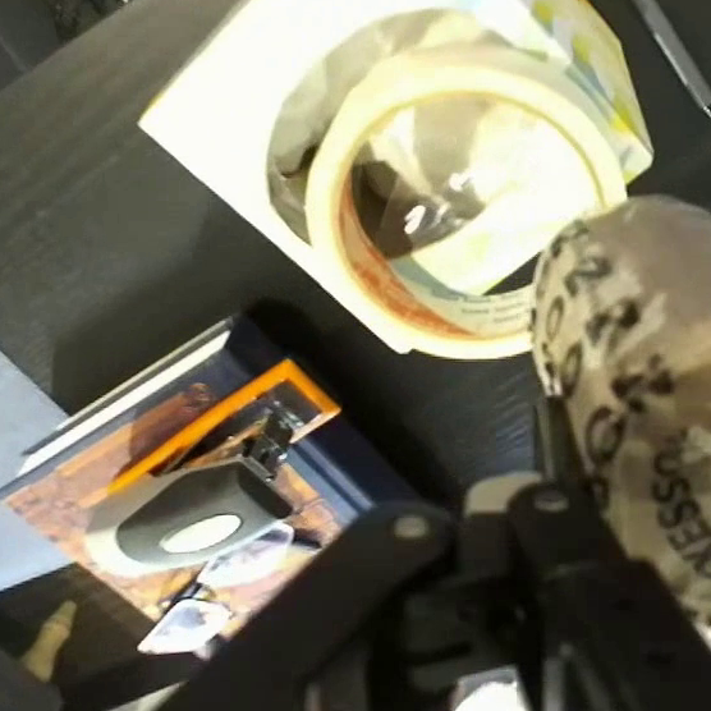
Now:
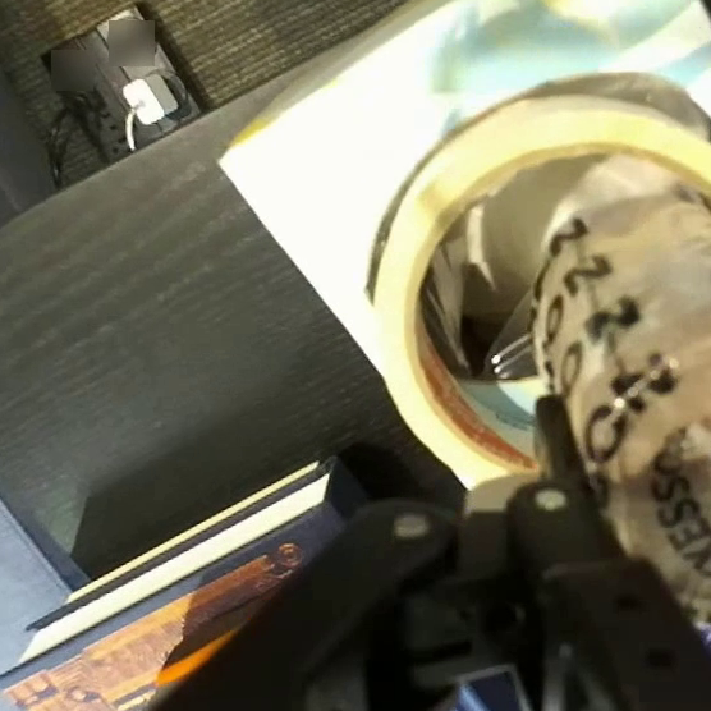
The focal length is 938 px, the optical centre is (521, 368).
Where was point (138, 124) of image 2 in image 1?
out of view
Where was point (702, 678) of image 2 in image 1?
on the gripper
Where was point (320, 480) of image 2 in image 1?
[226, 331]
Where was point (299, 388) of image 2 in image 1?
[207, 255]
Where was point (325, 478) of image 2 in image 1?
[230, 330]
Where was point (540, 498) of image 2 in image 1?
on the gripper
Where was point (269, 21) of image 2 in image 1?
out of view
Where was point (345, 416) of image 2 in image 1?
[250, 278]
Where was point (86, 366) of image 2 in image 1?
[33, 243]
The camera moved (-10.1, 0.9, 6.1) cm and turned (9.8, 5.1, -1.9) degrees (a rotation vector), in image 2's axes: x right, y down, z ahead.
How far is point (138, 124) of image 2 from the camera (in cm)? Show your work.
Match in image 1: out of view, so can't triangulate
Depth: about 95.8 cm
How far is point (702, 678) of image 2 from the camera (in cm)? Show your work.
Match in image 1: it moves with the camera, so can't triangulate
Depth: about 8.6 cm
